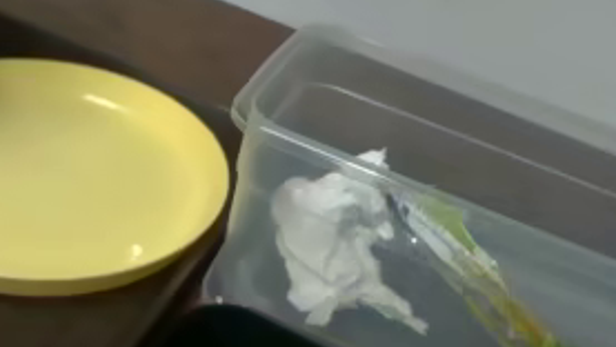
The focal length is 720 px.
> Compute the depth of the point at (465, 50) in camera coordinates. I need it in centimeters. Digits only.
59.7
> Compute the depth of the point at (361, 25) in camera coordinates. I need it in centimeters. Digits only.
61.6
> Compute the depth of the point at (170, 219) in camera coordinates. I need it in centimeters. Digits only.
37.0
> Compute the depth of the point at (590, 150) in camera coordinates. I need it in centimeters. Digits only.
37.9
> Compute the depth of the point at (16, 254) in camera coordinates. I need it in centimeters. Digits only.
32.7
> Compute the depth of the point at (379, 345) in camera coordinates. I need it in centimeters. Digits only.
32.4
